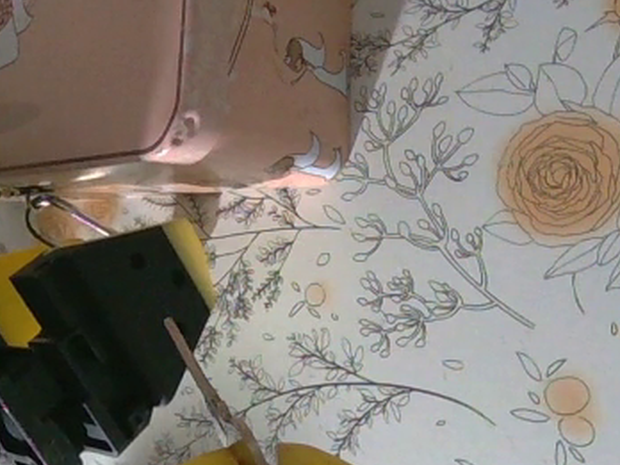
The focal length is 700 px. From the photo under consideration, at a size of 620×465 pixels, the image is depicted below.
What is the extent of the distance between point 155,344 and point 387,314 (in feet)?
0.27

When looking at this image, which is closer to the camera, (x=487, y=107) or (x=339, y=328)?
(x=487, y=107)

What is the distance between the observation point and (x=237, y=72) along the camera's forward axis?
208 millimetres

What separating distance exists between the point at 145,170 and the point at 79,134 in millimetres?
24

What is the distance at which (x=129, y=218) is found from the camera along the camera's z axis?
331mm

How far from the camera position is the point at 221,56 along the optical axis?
20.2cm

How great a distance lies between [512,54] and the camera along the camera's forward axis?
0.23 metres

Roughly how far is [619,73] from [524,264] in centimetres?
6.2

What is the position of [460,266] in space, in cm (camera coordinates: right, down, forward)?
(4.9, 1.1, 23.3)

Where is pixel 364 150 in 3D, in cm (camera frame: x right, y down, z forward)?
(1.9, -3.0, 25.7)

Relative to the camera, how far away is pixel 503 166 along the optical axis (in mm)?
227

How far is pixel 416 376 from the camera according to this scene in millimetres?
239

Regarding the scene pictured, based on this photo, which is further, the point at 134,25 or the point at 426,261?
the point at 426,261

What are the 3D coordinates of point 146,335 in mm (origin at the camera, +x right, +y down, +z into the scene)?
(-51, 33, 216)

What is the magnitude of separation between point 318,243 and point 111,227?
12.5cm

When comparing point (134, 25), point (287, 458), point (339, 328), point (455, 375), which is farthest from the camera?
point (339, 328)

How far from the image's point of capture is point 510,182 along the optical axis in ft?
0.74

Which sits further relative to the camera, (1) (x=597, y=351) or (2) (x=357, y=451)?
(2) (x=357, y=451)

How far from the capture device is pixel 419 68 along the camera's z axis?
24.7cm

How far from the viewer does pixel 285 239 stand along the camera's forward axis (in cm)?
27.5

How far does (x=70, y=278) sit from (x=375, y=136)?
118 mm

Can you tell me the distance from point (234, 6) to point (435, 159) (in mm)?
85

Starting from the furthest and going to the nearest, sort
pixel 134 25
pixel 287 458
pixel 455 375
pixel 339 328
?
1. pixel 339 328
2. pixel 455 375
3. pixel 134 25
4. pixel 287 458
